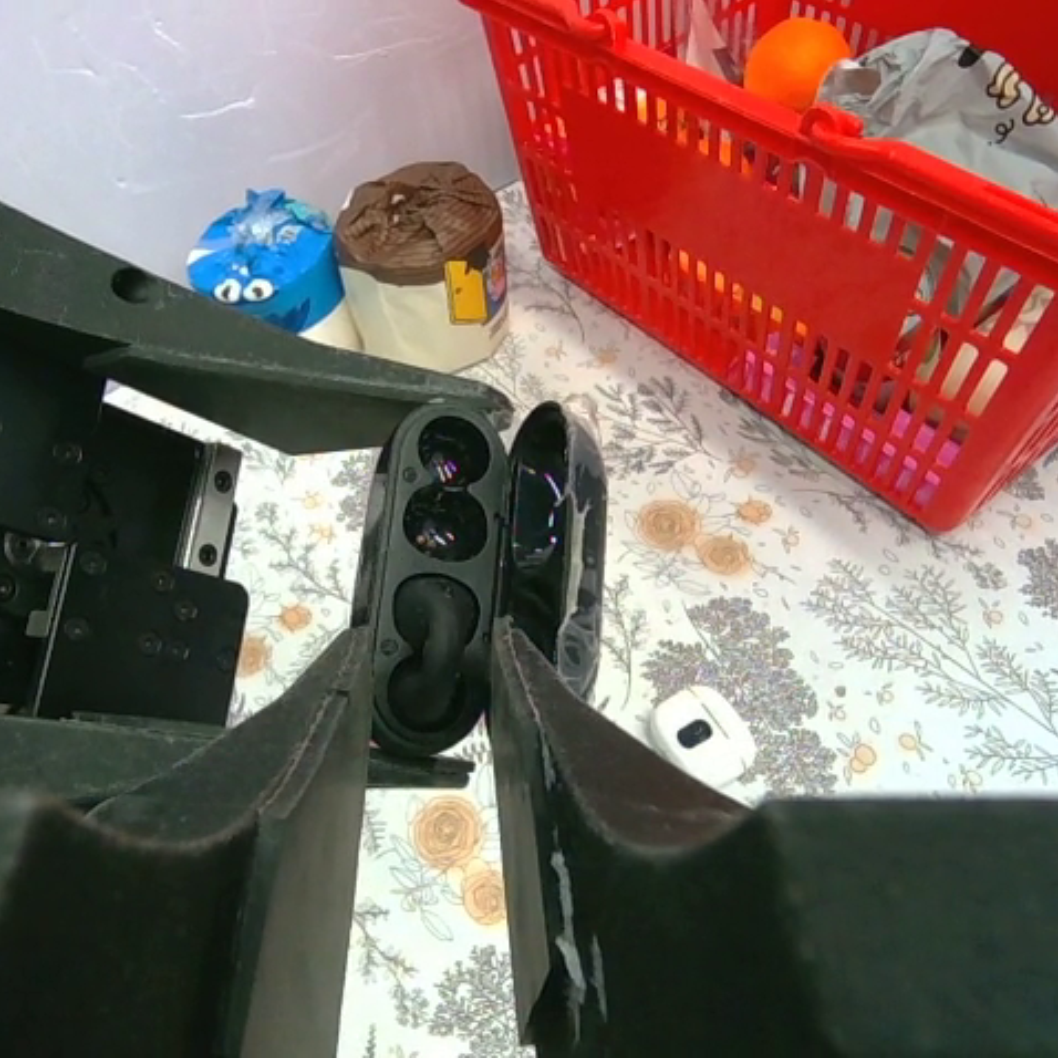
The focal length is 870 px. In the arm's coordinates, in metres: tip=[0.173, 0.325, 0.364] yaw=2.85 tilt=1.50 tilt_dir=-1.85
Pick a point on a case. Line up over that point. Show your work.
Case: at (445, 507)
Spot straight below the gripper: (435, 660)
Gap right in the image: about 0.002 m
Gap up in the image: about 0.030 m
Image right, in the arm's axes = (cos(yaw), sin(yaw)) = (cos(2.85), sin(2.85)) = (-0.958, 0.287)
Image up, in the arm's axes = (-sin(yaw), cos(yaw)) = (-0.287, -0.958)
Move = gap right * image right + gap up * image up = 0.002 * (-0.958, 0.287) + 0.030 * (-0.287, -0.958) = (-0.011, -0.028) m
Goal = tip + move = (0.173, 0.325) + (-0.011, -0.028) = (0.162, 0.297) m
Length of the move = sqrt((-0.011)^2 + (-0.028)^2) = 0.030 m
Lined up to begin with (within 0.02 m)? 0.030 >= 0.02, so no
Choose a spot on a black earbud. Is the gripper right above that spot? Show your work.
Black earbud: at (445, 651)
Spot straight below the gripper: (435, 660)
Gap right in the image: about 0.002 m
Gap up in the image: about 0.002 m
Image right, in the arm's axes = (cos(yaw), sin(yaw)) = (cos(2.85), sin(2.85)) = (-0.958, 0.287)
Image up, in the arm's axes = (-sin(yaw), cos(yaw)) = (-0.287, -0.958)
Move = gap right * image right + gap up * image up = 0.002 * (-0.958, 0.287) + 0.002 * (-0.287, -0.958) = (-0.002, -0.001) m
Goal = tip + move = (0.173, 0.325) + (-0.002, -0.001) = (0.171, 0.324) m
Length of the move = sqrt((-0.002)^2 + (-0.001)^2) = 0.002 m
Lined up (within 0.02 m)? 0.002 < 0.02, so yes
